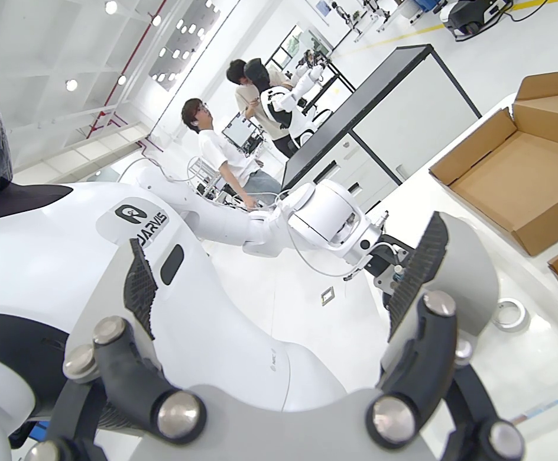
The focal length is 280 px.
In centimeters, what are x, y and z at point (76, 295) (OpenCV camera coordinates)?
(-18.7, 6.0, 26.2)

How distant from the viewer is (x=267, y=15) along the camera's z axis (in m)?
4.713

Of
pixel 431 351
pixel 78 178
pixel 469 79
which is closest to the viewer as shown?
pixel 431 351

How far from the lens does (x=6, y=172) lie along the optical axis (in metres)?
0.342

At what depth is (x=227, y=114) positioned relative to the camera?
5.577 m

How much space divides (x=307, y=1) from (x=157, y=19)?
2.594m

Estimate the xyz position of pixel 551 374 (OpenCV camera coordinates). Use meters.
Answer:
(0.343, 0.182, 0.325)

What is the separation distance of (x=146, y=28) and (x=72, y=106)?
1855 millimetres

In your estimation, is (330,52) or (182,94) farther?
(182,94)

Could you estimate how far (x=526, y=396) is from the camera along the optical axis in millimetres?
331

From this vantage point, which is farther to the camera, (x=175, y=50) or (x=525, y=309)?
(x=175, y=50)

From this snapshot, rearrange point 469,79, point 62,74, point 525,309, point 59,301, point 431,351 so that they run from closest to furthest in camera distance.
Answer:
point 431,351, point 59,301, point 525,309, point 469,79, point 62,74

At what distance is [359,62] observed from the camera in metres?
4.145

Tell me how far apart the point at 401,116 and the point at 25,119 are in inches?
215.10

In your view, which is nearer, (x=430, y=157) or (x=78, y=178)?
(x=430, y=157)

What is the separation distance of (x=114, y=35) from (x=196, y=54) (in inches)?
52.90

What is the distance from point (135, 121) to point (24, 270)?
6609 millimetres

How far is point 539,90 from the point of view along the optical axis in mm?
574

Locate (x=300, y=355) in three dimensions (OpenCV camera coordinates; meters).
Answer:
(0.033, 0.229, 0.518)

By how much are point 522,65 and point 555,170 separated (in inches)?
86.33

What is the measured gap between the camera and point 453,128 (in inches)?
39.89

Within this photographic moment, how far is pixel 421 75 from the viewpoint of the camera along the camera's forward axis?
0.922 m

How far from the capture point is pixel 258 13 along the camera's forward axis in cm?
470.1
